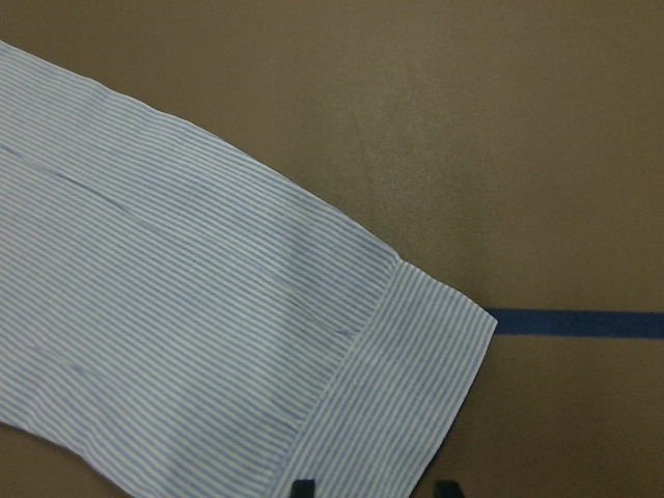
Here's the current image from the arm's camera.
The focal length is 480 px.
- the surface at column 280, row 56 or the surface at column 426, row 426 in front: The surface at column 426, row 426.
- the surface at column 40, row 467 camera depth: 0.181 meters.
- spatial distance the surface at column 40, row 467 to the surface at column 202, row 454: 0.065 meters.
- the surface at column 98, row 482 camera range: 0.177 meters.
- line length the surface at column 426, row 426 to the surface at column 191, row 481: 0.086 meters.
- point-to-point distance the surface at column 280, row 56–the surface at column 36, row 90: 0.130 meters.
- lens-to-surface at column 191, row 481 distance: 0.170 meters.
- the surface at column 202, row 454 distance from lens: 0.174 meters.
